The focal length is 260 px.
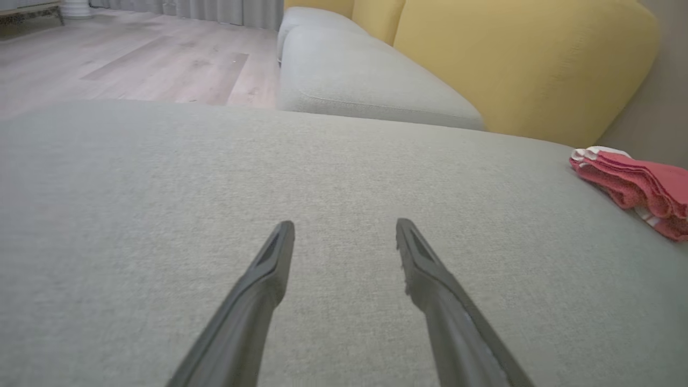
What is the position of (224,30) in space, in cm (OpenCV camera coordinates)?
(-124.8, -182.1, 268.5)

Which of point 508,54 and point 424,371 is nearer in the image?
point 424,371

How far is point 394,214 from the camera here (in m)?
0.249

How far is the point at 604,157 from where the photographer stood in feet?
1.188

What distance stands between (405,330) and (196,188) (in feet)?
0.677

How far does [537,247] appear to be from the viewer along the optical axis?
0.252 metres

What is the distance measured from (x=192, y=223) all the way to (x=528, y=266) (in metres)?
0.288

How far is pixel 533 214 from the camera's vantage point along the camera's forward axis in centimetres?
29.1

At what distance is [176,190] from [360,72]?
0.644m

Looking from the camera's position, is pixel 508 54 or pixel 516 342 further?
pixel 508 54

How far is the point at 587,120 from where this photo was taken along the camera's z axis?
0.675 m

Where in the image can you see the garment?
(639, 185)

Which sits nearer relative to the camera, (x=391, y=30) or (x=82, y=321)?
(x=82, y=321)

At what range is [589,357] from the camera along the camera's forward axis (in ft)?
0.613

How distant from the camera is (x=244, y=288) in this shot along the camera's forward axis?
73 mm

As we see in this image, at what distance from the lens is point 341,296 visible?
182mm

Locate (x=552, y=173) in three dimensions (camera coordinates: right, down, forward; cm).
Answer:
(31.6, -4.8, 38.9)

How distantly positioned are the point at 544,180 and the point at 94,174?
1.719 ft
